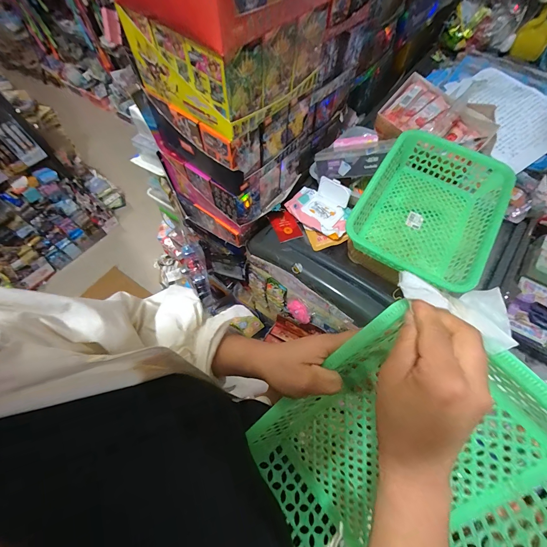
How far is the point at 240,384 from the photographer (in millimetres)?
485

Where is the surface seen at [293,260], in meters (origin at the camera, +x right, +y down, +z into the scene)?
(0.047, -0.030, 0.663)

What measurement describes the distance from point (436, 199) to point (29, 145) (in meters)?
1.71

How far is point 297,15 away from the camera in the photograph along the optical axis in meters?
0.40

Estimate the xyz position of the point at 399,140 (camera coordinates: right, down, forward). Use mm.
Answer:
(253, -265, 566)

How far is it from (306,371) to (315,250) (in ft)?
1.44

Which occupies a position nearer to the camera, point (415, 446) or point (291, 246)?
point (415, 446)

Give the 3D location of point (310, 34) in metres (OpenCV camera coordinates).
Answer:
(0.056, -0.370, 0.437)

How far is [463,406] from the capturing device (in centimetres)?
17.9

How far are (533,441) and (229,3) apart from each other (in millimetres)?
542

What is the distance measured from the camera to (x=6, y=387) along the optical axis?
0.15m

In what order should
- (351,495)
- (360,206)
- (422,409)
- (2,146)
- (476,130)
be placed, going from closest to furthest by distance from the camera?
(422,409) → (351,495) → (360,206) → (476,130) → (2,146)

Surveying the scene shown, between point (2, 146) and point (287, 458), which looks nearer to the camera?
point (287, 458)

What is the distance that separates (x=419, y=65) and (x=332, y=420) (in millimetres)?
1276

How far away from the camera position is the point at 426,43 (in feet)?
3.37

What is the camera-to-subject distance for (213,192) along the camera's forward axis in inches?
22.89

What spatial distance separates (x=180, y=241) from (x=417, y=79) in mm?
819

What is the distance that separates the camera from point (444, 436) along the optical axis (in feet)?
0.61

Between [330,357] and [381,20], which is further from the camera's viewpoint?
[381,20]

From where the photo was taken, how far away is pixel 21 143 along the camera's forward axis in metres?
1.31

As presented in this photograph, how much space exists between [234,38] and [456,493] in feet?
1.84

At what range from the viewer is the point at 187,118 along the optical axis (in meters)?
0.47

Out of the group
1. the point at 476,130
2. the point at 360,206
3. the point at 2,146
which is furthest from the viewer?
the point at 2,146
